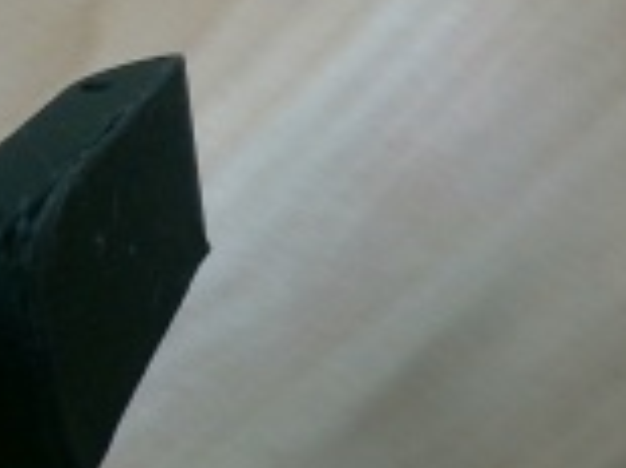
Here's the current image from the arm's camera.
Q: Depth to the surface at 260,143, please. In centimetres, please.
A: 15.1 centimetres
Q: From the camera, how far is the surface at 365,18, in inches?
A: 6.0 inches
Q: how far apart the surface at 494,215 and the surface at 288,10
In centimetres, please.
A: 5.5 centimetres
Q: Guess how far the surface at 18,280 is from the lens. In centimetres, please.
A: 7.4 centimetres
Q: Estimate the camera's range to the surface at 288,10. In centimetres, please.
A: 15.8 centimetres
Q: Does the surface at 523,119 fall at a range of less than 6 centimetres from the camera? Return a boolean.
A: False
